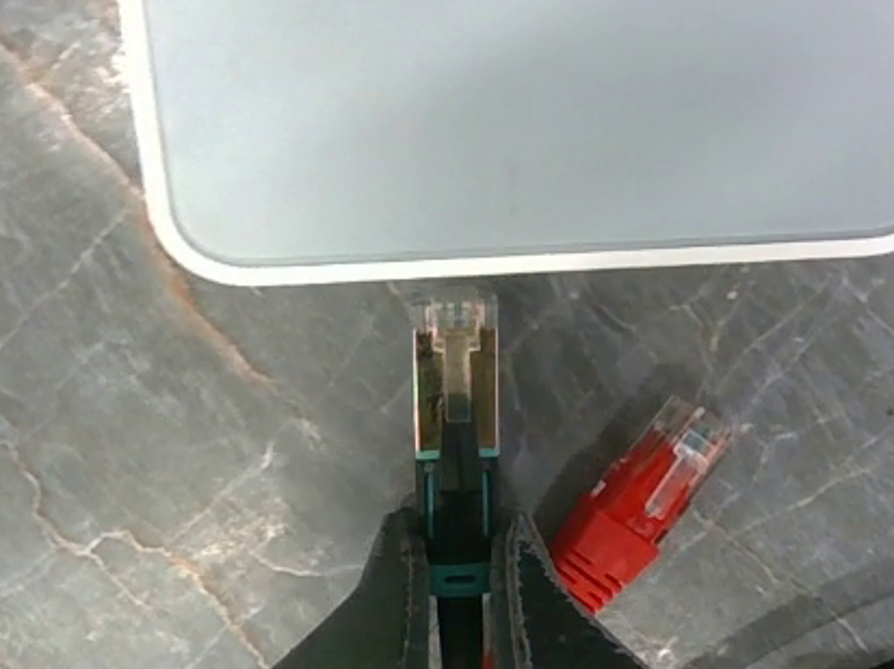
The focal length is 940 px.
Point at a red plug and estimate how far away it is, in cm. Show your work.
Position in the image: (605, 548)
Endpoints: (607, 475), (670, 530)
Size in the image = √((670 − 607)² + (530 − 475)²) = 84 px
True size ≈ 1.4 cm
Distance from the camera = focal length × true size / size in the image = 940 × 1.4 / 84 = 15.7 cm
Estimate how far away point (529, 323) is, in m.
0.144
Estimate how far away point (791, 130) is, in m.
0.117
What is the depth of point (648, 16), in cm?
11.2
